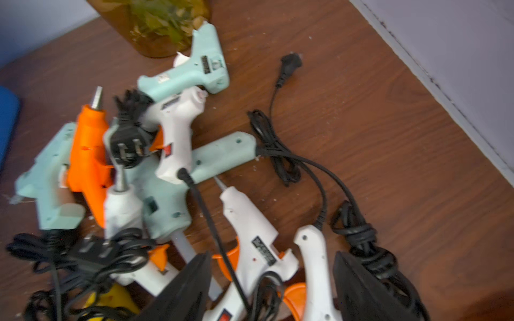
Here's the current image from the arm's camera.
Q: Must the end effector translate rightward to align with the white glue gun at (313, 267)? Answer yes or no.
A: yes
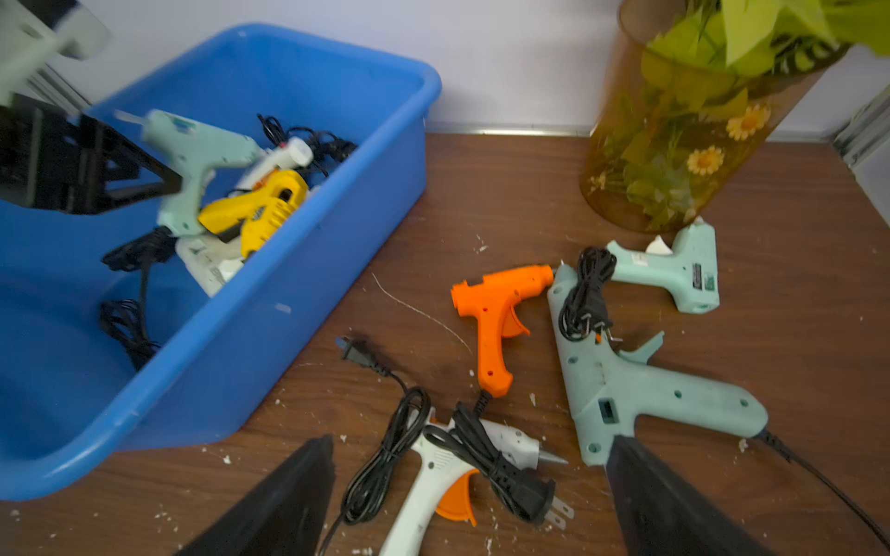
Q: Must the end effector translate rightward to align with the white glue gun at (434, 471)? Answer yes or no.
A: no
